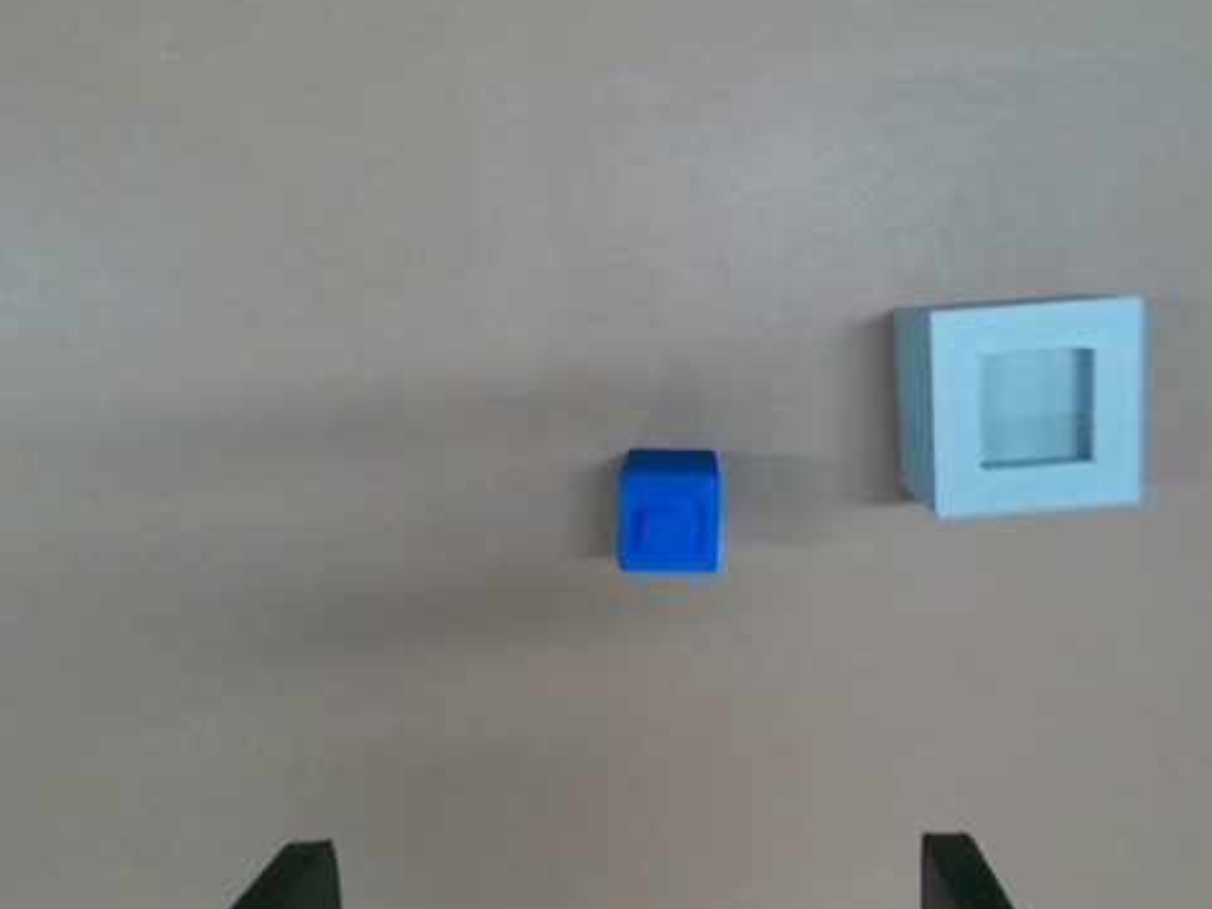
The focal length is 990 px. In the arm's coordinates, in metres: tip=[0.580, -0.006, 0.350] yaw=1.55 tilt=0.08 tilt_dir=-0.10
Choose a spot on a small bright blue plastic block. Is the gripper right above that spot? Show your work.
Small bright blue plastic block: at (670, 497)
Spot straight below the gripper: (686, 477)
Offset right in the image ≈ -0.007 m
Offset up in the image ≈ -0.008 m
Image right, in the arm's axes = (cos(yaw), sin(yaw)) = (cos(1.55), sin(1.55)) = (0.021, 1.000)
Image up, in the arm's axes = (-sin(yaw), cos(yaw)) = (-1.000, 0.021)
Move = offset right × image right + offset up × image up = -0.007 × (0.021, 1.000) + (-0.008) × (-1.000, 0.021) = (0.008, -0.007) m
New position = tip + move = (0.580, -0.006) + (0.008, -0.007) = (0.588, -0.013) m
Length of the move = √(0.008² + (-0.007)²) = 0.011 m
Lined up (within 0.02 m)? 0.011 < 0.02, so yes
